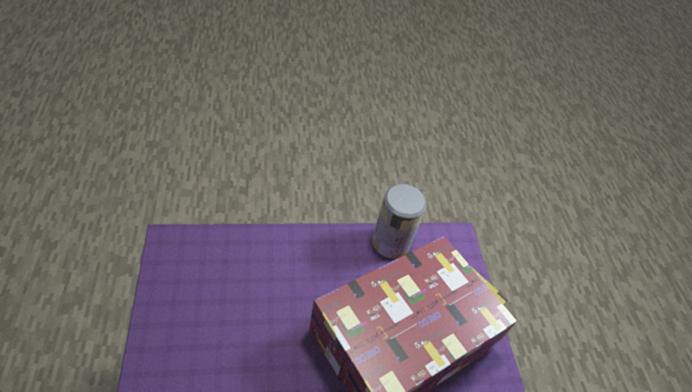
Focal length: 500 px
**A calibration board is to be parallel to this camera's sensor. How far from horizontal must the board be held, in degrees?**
40 deg

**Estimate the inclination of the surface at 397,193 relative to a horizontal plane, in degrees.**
0 deg

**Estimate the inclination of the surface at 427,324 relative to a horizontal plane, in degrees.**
0 deg

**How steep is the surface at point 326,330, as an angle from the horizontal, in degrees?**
89 deg

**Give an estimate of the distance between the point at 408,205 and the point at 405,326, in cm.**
18.6cm

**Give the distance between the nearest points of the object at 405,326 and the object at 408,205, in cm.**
3.7cm

